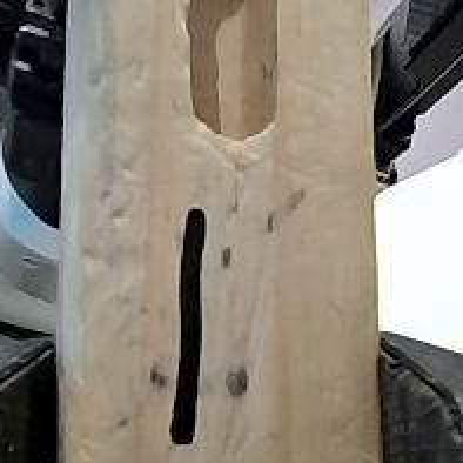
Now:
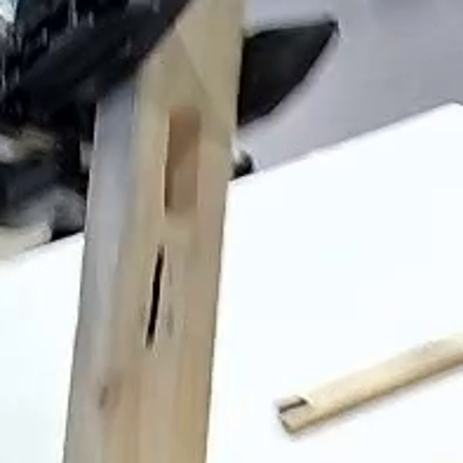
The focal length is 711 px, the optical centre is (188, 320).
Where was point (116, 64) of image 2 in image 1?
moved
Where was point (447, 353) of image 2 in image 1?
out of view
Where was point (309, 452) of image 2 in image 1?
out of view
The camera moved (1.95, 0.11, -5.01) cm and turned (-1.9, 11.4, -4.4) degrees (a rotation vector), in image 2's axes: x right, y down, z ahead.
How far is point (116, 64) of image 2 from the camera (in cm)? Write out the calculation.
Match in image 1: it moved, so can't triangulate
Depth by eye ≈ 18.6 cm
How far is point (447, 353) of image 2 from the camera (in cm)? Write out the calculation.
Match in image 1: out of view, so can't triangulate
Depth by eye ≈ 45.5 cm
